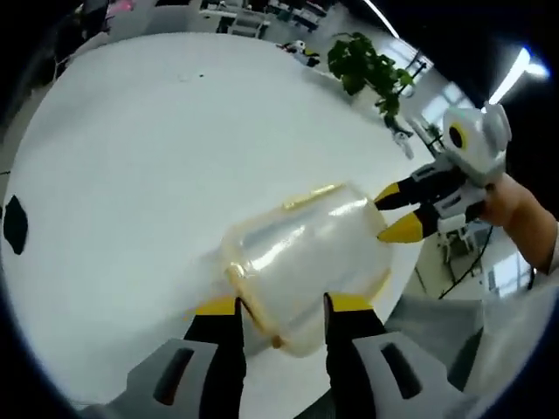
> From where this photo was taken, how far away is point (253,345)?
I'd say 14.8 centimeters.
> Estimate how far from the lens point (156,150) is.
19.2 centimeters from the camera.
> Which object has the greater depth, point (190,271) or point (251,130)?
It's point (251,130).
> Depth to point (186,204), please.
It's about 18.4 centimeters away.
